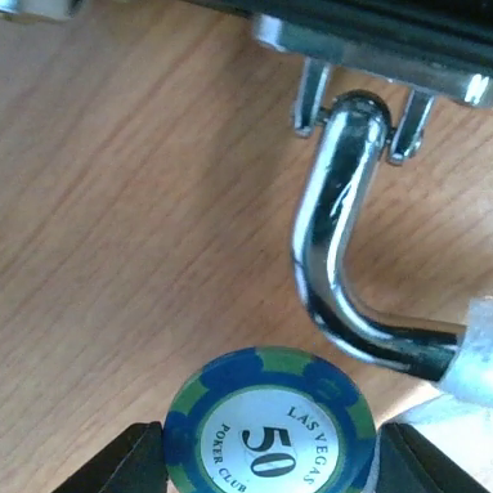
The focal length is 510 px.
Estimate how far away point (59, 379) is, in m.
0.127
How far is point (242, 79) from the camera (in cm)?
9.7
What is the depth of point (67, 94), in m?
0.104
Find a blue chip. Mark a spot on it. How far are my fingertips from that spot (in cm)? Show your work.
Where the fingertips would meet: pixel (273, 454), depth ≈ 9.5 cm
Blue chip: pixel (269, 430), depth ≈ 9.2 cm
Forward = object depth - fingertip depth = 9.2 - 9.5 = -0.3 cm
Right of the fingertips ≈ -0.1 cm
Down from the fingertips ≈ -0.6 cm
Straight-line distance = √(forward² + right² + down²) = √((-0.3)² + (-0.1)² + (-0.6)²) = 0.7 cm
